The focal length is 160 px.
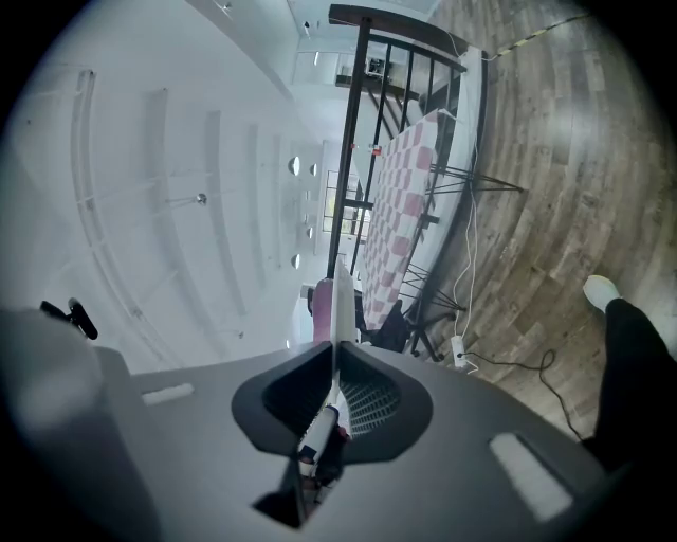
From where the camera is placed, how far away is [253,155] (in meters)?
3.624

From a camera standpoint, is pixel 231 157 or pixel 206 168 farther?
pixel 231 157

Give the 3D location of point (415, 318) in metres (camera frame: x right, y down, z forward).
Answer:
(0.802, 0.522, 1.545)

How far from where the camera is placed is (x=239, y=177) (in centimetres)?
342.8

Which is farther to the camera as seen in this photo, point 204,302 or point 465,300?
point 204,302

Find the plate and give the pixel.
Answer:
[342, 302]

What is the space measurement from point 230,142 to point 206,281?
10.882 ft

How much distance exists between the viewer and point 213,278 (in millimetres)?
3187

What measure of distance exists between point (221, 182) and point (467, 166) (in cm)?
442.2

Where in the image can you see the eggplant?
(321, 300)

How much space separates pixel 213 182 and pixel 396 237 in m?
4.053

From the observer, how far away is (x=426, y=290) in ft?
4.958

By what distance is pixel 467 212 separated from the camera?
1104 millimetres

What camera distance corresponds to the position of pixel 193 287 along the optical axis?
104.78 inches

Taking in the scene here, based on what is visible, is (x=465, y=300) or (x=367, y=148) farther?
(x=465, y=300)

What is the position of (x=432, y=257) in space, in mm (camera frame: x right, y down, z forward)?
(941, -106, 1478)

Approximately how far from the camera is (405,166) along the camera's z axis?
614 mm

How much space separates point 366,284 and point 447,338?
0.905 m

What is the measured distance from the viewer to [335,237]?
1.426 m
